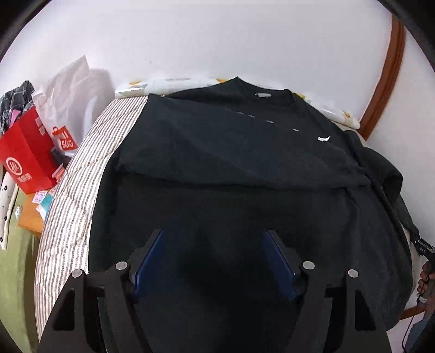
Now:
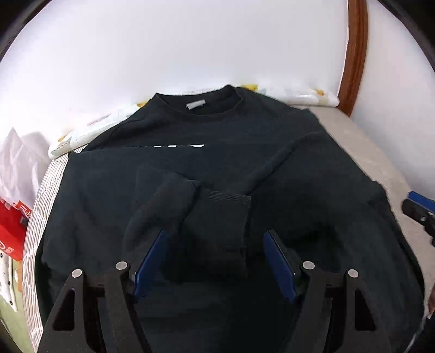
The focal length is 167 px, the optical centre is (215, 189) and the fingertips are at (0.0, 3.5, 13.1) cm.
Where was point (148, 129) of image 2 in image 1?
[227, 100]
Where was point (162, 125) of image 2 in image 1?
[237, 101]
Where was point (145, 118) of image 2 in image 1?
[226, 91]
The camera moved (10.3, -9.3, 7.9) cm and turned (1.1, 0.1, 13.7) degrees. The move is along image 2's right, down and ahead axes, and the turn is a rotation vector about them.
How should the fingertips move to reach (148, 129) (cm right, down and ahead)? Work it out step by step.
Match in image 1: (227, 100)
Lens distortion: too large to triangulate
Depth: about 27.4 cm
Right of the camera: about -12.3 cm
Down from the camera: about -10.8 cm
Offset = (right, down, depth) - fingertips = (-12.3, -10.8, 27.4) - (0.0, 3.5, 13.1) = (-12.3, -14.3, 14.3) cm
Between the fingers? no
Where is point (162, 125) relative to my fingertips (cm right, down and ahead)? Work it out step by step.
Match in image 1: (237, 101)
Lens distortion: too large to triangulate
Depth: about 28.0 cm
Right of the camera: about -9.8 cm
Down from the camera: about -11.7 cm
Offset = (right, down, depth) - fingertips = (-9.8, -11.7, 28.0) - (0.0, 3.5, 13.1) = (-9.8, -15.2, 14.9) cm
Between the fingers? no
